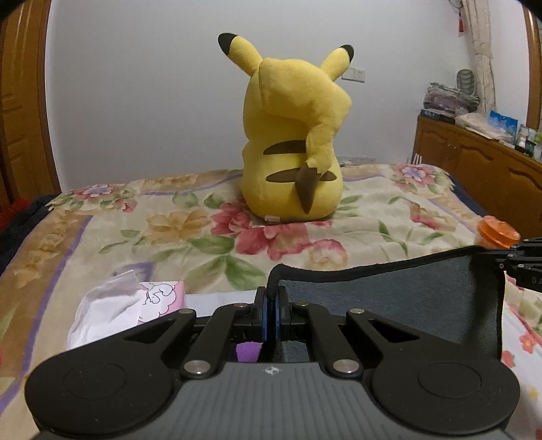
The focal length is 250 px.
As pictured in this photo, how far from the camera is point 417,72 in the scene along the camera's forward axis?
1.293 metres

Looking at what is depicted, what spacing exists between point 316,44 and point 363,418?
1619mm

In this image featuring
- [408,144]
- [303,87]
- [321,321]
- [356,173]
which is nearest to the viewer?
[321,321]

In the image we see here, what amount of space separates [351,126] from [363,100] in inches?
7.77

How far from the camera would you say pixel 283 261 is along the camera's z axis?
1.414 ft

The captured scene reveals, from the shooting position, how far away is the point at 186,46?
102.8 centimetres

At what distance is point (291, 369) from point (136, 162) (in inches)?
62.04

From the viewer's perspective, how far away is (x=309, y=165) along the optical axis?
0.454 m

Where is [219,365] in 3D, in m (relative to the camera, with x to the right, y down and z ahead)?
(-0.015, 0.036, 0.061)

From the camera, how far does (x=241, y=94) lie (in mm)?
1250

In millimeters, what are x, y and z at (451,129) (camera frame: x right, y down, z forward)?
(1135, -671, 1207)

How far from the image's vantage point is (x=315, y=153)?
1.465 feet

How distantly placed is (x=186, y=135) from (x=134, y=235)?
3.374 ft

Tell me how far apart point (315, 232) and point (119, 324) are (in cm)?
39.6

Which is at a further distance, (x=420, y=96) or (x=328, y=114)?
(x=420, y=96)

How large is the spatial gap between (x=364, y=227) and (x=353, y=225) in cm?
2.7

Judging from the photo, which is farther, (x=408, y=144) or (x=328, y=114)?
(x=408, y=144)

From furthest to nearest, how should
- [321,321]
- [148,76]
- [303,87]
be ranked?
[148,76] > [303,87] > [321,321]

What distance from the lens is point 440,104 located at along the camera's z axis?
1.281 metres

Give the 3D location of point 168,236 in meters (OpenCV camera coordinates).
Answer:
(-0.215, 0.004, 0.485)

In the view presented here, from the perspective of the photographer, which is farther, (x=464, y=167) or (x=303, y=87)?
(x=464, y=167)

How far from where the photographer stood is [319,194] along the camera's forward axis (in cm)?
50.2

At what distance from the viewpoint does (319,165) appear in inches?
17.89
